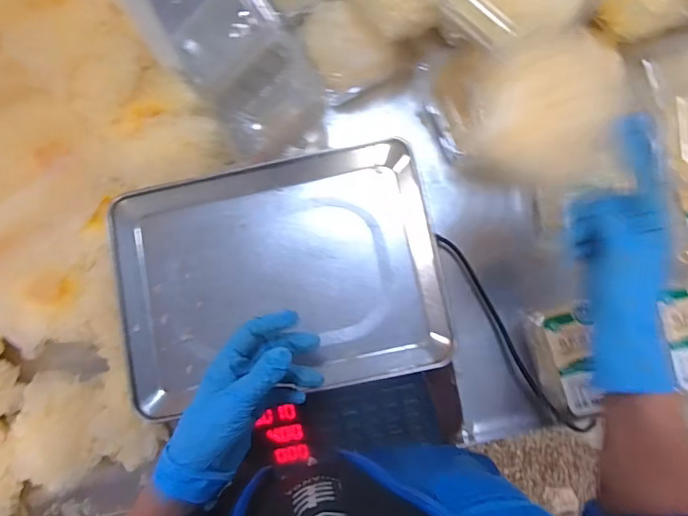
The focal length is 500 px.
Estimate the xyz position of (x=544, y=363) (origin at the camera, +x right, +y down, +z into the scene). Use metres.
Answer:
(0.216, 0.113, 0.535)

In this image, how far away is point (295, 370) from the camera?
1.419 ft

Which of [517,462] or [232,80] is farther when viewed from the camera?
[517,462]

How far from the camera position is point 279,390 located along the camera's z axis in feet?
1.449

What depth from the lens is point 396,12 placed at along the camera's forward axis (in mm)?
549

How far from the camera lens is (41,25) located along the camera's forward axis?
0.528 m

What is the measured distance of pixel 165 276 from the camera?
0.523 m

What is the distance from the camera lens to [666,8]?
538 mm

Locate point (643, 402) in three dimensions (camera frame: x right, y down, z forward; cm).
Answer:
(22.8, 11.1, 37.9)

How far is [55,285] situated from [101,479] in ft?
0.785

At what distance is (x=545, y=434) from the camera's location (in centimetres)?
129.6

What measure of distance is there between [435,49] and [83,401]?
0.594 m

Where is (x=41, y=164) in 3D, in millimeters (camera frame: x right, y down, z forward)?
(-345, -107, 568)

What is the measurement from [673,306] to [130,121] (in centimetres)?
64.0

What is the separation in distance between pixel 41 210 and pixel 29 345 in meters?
0.162

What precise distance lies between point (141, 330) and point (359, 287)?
0.228 meters

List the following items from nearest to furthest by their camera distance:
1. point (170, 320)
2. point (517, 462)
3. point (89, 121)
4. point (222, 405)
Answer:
point (222, 405)
point (170, 320)
point (89, 121)
point (517, 462)

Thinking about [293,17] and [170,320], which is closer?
[170,320]

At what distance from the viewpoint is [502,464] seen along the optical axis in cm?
131.9

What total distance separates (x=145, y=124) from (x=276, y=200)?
0.207 m

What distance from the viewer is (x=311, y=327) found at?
50.9 cm

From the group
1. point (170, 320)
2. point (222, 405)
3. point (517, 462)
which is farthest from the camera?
point (517, 462)

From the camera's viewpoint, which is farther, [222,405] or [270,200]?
[270,200]
